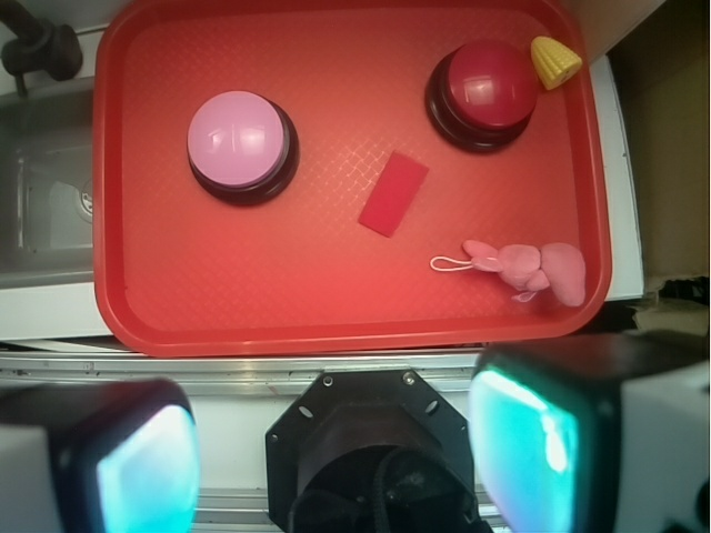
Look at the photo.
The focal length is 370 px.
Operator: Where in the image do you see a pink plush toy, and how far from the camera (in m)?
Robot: column 528, row 269, 0.26 metres
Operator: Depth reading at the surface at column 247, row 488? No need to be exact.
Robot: It's about 0.28 metres away.
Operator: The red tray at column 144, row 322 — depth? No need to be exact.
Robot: That's 0.29 metres.
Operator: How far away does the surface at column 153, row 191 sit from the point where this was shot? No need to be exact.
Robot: About 0.30 metres from the camera.
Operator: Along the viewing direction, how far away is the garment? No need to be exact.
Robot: I can't find the garment in this picture.
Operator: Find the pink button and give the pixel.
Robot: column 238, row 140
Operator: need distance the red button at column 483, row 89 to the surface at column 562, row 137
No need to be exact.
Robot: Best guess: 0.09 metres.
